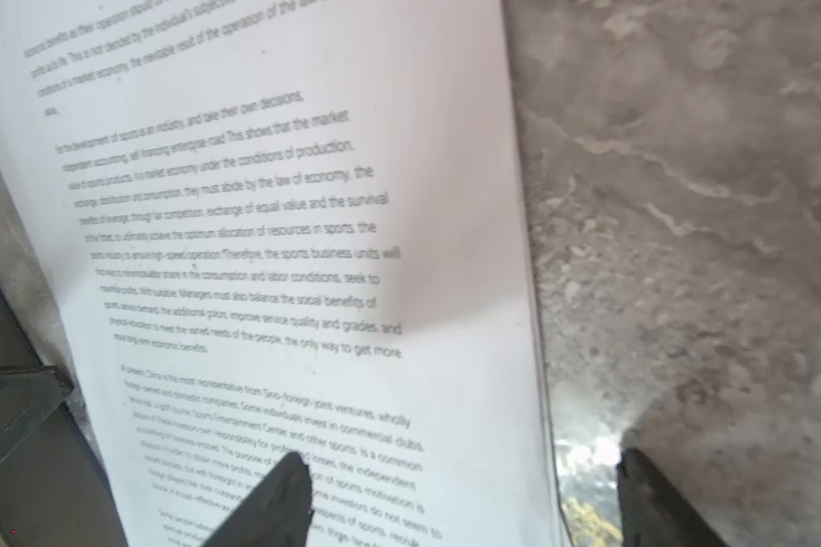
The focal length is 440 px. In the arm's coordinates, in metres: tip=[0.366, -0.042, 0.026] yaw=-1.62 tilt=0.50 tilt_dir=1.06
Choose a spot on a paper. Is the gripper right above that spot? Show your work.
Paper: at (220, 23)
Where the gripper would land: (490, 425)
Gap right in the image ≈ -0.079 m
Gap up in the image ≈ 0.092 m
Image right, in the arm's axes = (cos(yaw), sin(yaw)) = (cos(-1.62), sin(-1.62)) = (-0.049, -0.999)
Image up, in the arm's axes = (-sin(yaw), cos(yaw)) = (0.999, -0.049)
Move = gap right * image right + gap up * image up = -0.079 * (-0.049, -0.999) + 0.092 * (0.999, -0.049) = (0.096, 0.074) m
Target = tip + move = (0.366, -0.042) + (0.096, 0.074) = (0.462, 0.032) m
Distance to move = sqrt(0.096^2 + 0.074^2) = 0.121 m
Lined up (within 0.02 m)? 0.121 >= 0.02, so no
